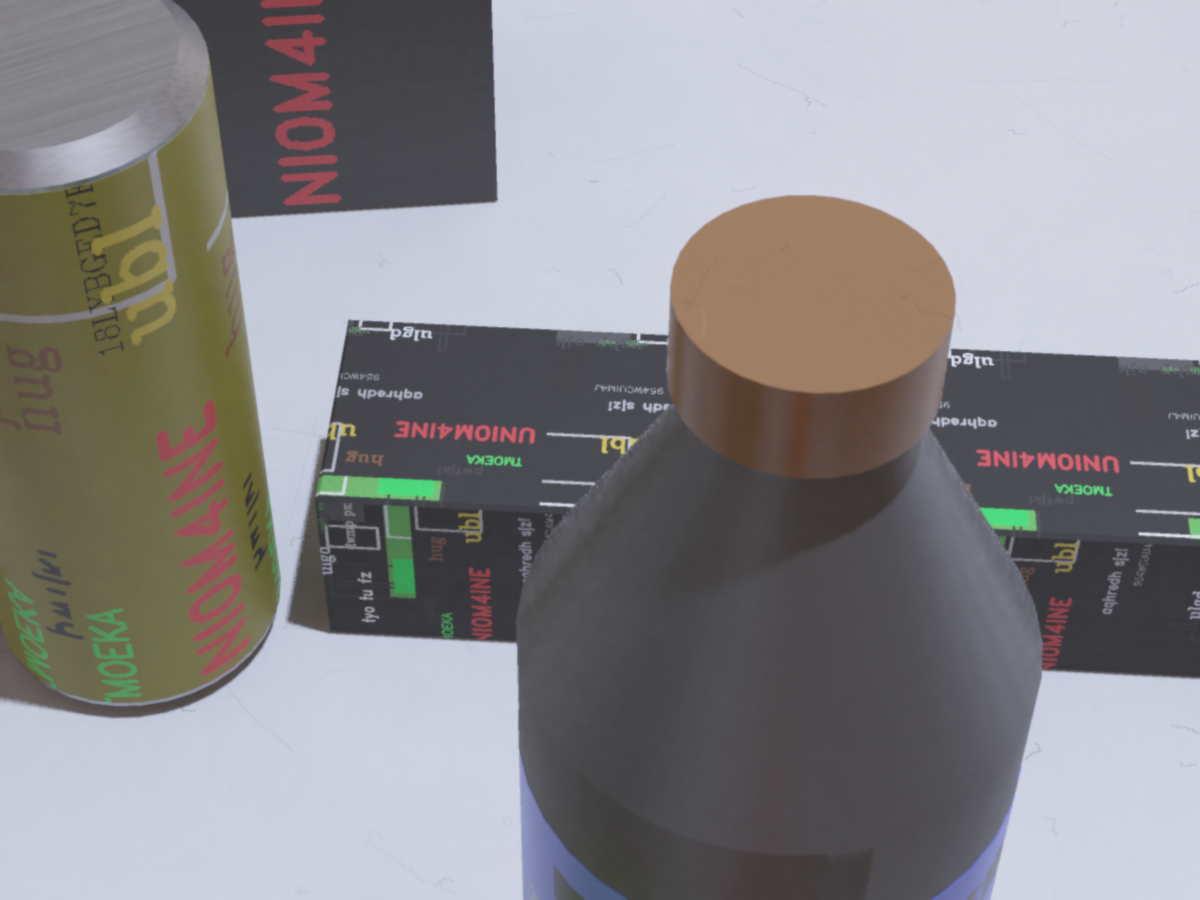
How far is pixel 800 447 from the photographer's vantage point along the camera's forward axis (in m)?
0.252

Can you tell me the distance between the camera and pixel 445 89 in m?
0.523

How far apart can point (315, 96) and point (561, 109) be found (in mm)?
72

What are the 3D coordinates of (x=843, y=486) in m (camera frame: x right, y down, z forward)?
(0.026, 0.004, 0.260)

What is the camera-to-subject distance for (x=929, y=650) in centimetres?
27.4

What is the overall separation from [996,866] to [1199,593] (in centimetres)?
14.3

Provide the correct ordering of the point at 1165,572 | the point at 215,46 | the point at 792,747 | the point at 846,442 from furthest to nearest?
the point at 215,46
the point at 1165,572
the point at 792,747
the point at 846,442

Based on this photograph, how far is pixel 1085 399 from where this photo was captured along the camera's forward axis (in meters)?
0.455

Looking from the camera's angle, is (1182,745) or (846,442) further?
(1182,745)

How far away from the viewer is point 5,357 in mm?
382

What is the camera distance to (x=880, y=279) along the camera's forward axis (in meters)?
0.257

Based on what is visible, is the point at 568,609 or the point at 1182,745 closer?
the point at 568,609

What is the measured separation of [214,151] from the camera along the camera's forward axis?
38.1 cm

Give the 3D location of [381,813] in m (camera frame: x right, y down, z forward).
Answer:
(-0.039, 0.065, 0.438)

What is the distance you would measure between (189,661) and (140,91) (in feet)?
0.399

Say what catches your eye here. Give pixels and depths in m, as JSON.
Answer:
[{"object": "bottle", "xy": [780, 599], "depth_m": 0.266}]

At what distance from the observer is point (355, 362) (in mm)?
460

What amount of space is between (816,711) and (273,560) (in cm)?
20.4
